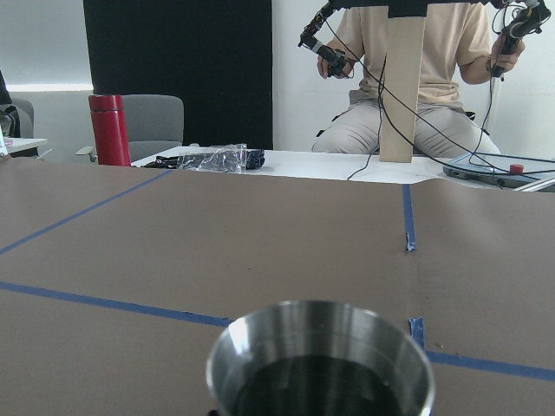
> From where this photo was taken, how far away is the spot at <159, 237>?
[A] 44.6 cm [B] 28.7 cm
A
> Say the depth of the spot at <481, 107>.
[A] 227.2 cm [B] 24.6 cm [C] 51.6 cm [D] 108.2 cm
A
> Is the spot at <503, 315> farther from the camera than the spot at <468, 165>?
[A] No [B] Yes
A
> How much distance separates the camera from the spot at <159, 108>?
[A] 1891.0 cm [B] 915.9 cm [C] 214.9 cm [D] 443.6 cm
C
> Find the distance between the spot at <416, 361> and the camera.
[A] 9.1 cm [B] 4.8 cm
A
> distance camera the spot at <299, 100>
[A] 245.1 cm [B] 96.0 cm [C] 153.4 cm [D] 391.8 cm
A
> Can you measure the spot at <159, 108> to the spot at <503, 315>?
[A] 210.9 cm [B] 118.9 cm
A
